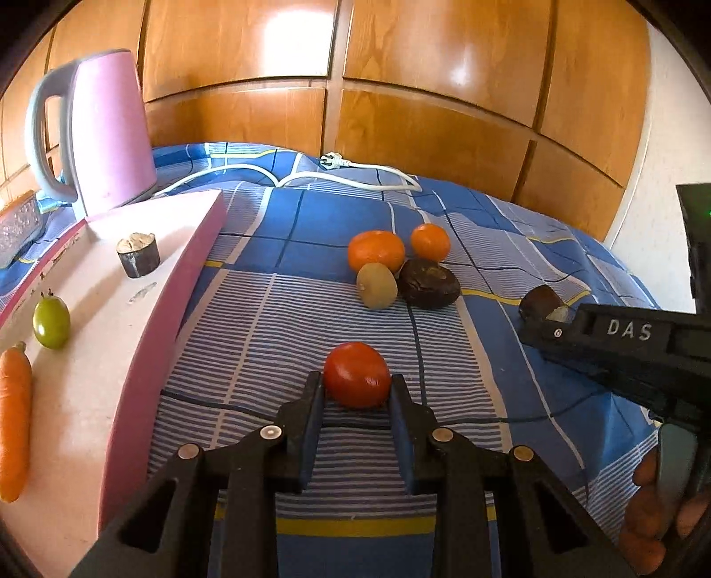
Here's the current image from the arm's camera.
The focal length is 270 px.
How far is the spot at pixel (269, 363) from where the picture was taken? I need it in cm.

13.2 cm

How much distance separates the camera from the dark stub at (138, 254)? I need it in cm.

14.9 cm

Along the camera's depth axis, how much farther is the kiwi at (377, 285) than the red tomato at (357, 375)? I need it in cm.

5.4 cm

